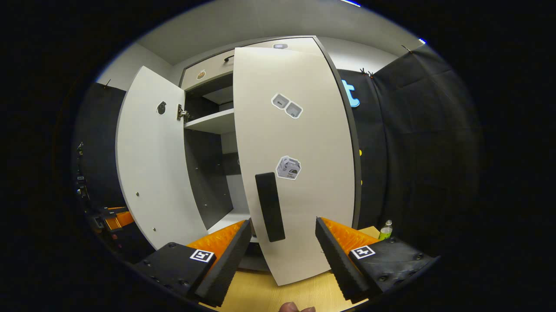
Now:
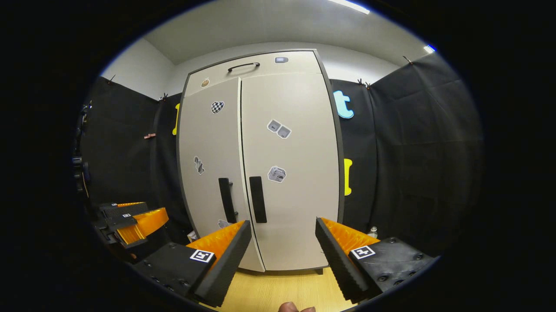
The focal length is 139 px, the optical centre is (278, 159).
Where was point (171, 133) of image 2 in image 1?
hidden
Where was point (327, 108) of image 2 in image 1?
[335, 92]
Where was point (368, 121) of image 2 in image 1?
[375, 110]
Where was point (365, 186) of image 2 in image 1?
[376, 177]
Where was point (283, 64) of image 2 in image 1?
[283, 50]
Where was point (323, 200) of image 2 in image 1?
[339, 191]
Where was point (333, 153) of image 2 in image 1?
[347, 141]
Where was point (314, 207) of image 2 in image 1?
[330, 199]
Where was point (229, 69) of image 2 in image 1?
[225, 59]
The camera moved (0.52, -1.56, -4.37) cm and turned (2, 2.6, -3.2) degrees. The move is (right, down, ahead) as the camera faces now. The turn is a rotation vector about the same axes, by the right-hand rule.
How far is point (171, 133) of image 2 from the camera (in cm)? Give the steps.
Same point in image 1: hidden, so can't triangulate
Depth by eye ≈ 81.2 cm
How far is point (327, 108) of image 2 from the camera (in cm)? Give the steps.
Same point in image 1: (335, 92)
Lens distortion: too large to triangulate
Depth by eye ≈ 35.9 cm
